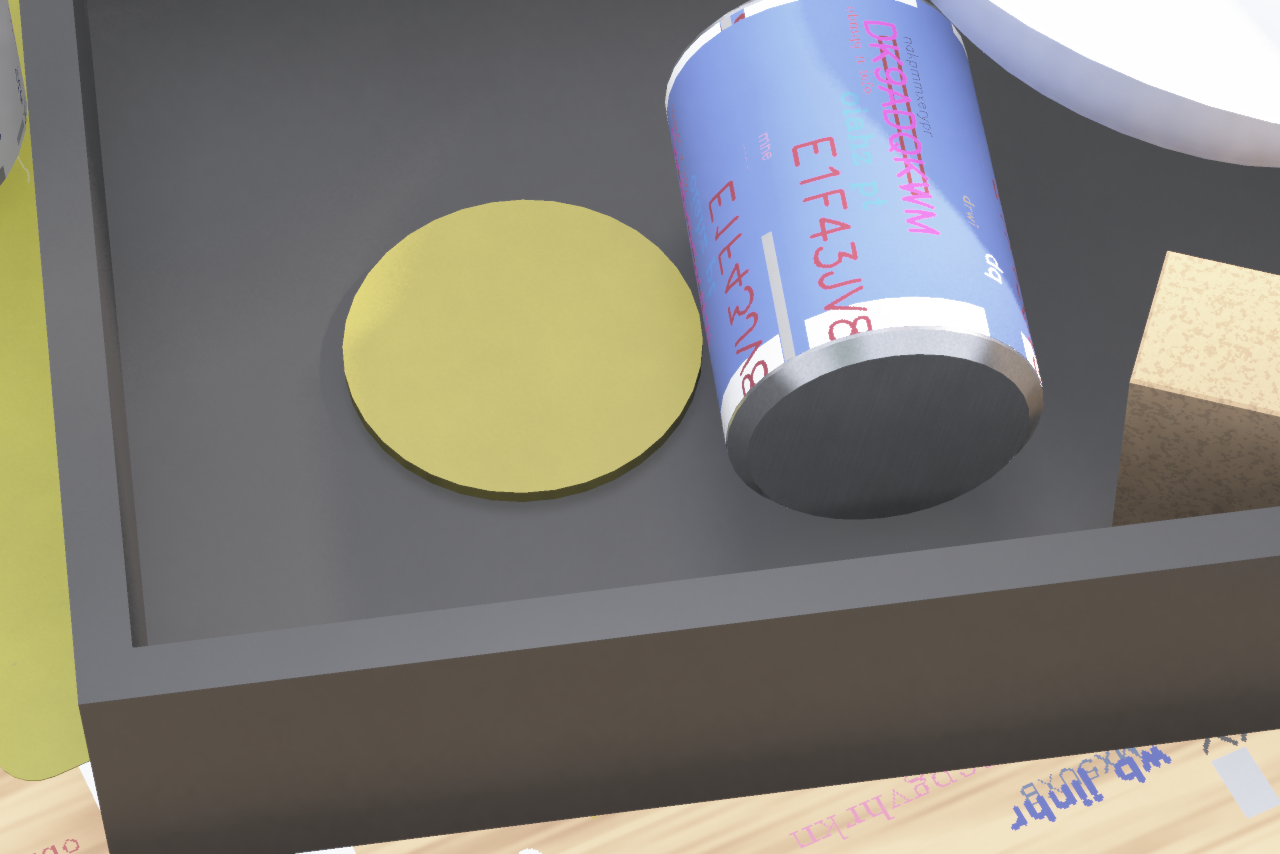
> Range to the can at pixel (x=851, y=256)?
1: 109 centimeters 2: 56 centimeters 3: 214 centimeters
1
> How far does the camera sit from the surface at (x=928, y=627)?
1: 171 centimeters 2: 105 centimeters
2
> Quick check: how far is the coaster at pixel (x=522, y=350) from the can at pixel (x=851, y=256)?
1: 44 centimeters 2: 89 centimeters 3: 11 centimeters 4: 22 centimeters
3
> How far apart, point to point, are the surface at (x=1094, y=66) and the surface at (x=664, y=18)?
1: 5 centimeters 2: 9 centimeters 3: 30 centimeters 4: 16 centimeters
4
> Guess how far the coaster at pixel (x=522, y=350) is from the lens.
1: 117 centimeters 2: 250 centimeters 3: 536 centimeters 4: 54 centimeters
1
